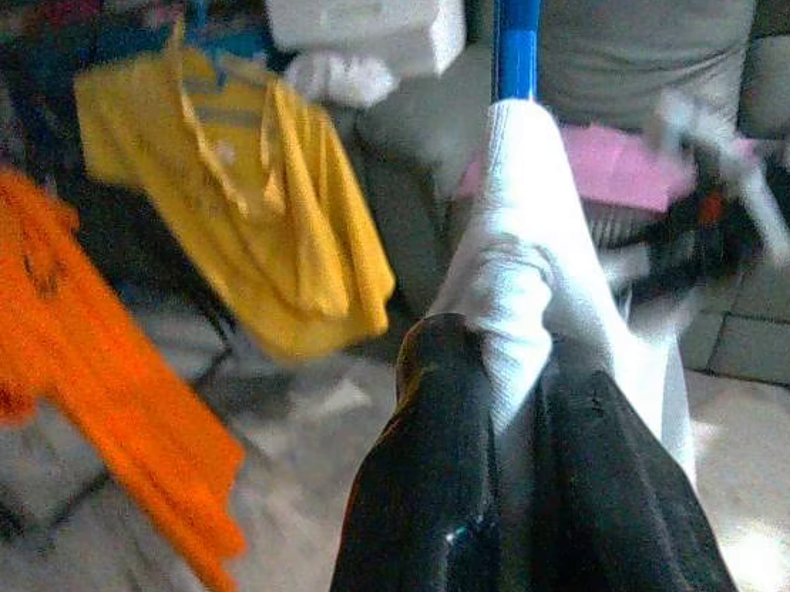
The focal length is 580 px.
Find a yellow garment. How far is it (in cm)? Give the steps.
Position in the image: (242, 165)
Edge pixels: (185, 248), (324, 111)
Apparent size = √((324 − 185)² + (248 − 111)²) = 195 px
True size ≈ 31.8 cm
Depth = focal length × true size / apparent size = 580 × 31.8 / 195 = 94.6 cm
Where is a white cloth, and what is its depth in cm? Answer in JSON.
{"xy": [527, 282], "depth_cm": 8.1}
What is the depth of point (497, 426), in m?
0.07
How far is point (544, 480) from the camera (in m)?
0.07
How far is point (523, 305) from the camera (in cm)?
7.8
